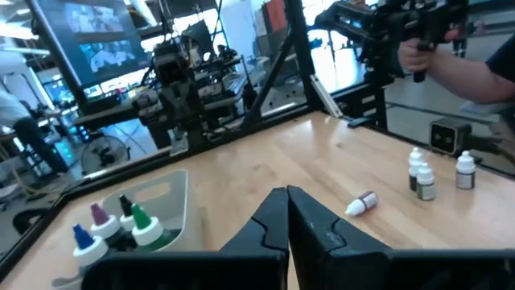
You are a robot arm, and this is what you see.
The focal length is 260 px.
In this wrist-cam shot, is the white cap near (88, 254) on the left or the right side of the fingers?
left
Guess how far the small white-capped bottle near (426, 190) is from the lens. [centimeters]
approximately 31.7 cm
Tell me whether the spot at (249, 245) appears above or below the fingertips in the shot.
below
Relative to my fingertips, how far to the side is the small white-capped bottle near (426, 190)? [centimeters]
right by 19.4 cm
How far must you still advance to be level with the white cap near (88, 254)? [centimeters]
approximately 10.3 cm
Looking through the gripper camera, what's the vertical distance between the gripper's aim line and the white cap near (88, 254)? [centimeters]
down by 12.8 cm
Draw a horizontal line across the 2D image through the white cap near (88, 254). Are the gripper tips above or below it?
above
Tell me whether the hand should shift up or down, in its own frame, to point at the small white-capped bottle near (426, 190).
down
